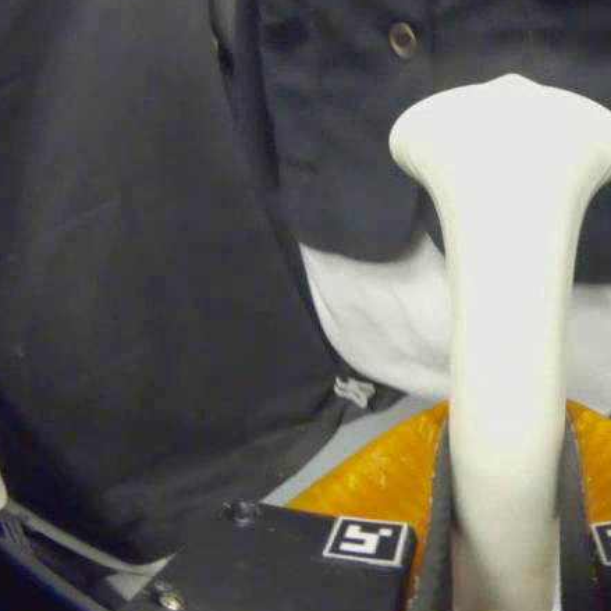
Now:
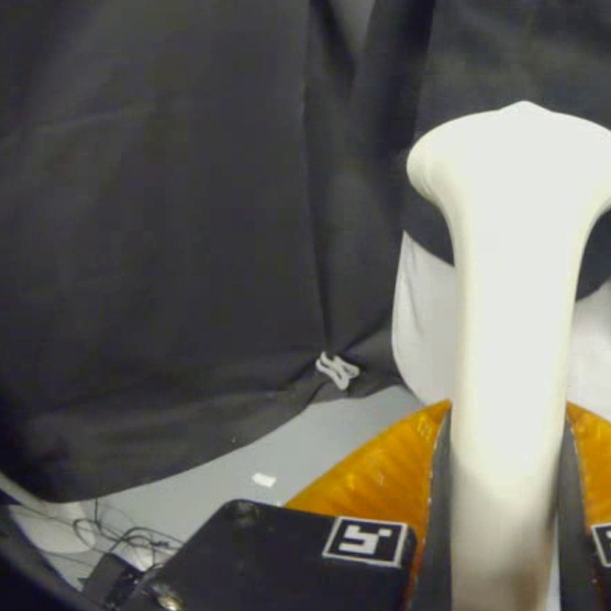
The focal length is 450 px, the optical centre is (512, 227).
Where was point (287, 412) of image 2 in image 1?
[321, 439]
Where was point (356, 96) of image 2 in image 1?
[246, 150]
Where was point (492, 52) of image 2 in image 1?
[300, 95]
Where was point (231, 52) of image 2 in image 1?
[167, 135]
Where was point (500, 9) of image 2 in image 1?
[296, 62]
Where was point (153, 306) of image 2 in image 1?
[174, 367]
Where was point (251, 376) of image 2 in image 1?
[280, 412]
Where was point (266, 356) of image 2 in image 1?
[288, 393]
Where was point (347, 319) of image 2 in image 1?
hidden
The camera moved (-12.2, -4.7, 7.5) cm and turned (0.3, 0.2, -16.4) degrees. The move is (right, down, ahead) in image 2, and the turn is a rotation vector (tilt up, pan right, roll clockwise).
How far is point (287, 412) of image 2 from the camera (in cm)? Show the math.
In image 1: (321, 439)
Lens distortion: too large to triangulate
Estimated depth ≈ 96.0 cm
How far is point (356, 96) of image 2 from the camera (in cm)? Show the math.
In image 1: (246, 150)
Lens distortion: too large to triangulate
Estimated depth ≈ 34.0 cm
